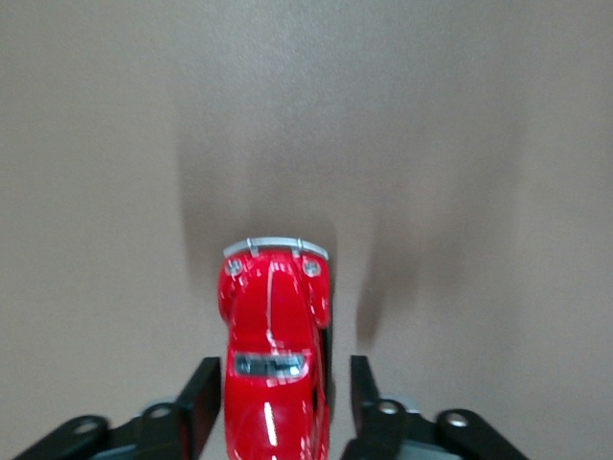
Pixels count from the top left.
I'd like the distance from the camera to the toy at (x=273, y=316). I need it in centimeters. 13.3 cm
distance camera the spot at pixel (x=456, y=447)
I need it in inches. 3.8 in
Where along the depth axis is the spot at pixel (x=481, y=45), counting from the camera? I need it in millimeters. 139 mm
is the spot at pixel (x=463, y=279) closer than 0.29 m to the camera yes
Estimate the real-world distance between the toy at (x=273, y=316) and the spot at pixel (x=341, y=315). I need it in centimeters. 3.8 cm
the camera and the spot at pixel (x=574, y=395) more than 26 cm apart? no
